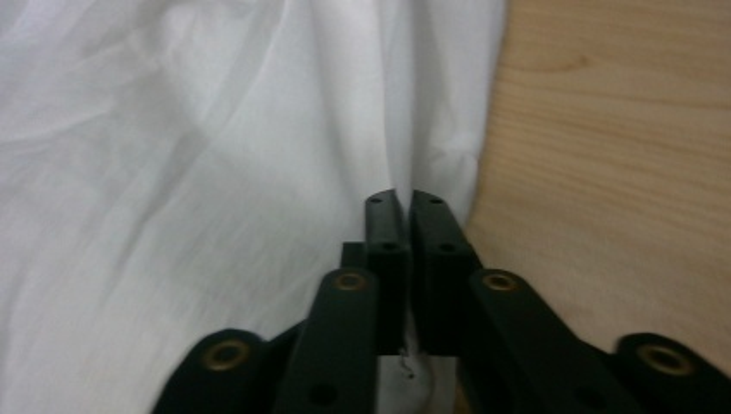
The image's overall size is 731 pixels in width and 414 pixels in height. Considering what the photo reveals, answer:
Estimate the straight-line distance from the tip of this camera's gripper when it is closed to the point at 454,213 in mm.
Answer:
20

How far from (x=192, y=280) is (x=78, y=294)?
0.047 metres

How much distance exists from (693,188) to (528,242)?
0.168ft

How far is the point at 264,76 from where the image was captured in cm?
17.1

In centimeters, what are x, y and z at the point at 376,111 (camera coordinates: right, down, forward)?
(0.5, -3.6, 14.3)

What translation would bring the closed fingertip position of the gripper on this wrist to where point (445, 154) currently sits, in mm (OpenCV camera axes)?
(19, -24, 15)

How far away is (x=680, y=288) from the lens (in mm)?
104

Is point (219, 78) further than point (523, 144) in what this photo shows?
Yes

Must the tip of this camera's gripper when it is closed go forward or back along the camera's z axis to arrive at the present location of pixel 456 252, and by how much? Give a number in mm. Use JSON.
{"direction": "back", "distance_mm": 37}

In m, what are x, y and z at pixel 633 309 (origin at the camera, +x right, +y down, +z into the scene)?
(0.075, 0.029, 0.104)

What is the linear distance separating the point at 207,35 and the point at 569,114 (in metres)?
0.171

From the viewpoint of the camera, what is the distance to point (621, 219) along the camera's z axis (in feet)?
0.369

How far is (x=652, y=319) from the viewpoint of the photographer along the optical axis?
103mm

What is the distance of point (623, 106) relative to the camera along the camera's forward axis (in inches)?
5.04

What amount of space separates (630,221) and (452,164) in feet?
0.182

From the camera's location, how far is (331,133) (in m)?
0.149

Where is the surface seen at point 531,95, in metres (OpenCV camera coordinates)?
(0.060, -0.040, 0.135)

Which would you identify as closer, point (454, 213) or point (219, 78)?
point (454, 213)

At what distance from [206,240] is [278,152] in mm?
44

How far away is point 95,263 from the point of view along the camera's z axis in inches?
5.62

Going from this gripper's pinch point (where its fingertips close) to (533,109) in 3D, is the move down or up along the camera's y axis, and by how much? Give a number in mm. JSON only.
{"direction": "up", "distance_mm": 41}

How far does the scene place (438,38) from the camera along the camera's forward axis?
0.499ft

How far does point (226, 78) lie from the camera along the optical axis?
0.578 ft

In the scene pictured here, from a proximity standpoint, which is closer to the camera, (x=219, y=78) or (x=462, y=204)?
(x=462, y=204)

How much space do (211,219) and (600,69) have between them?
15.5 cm
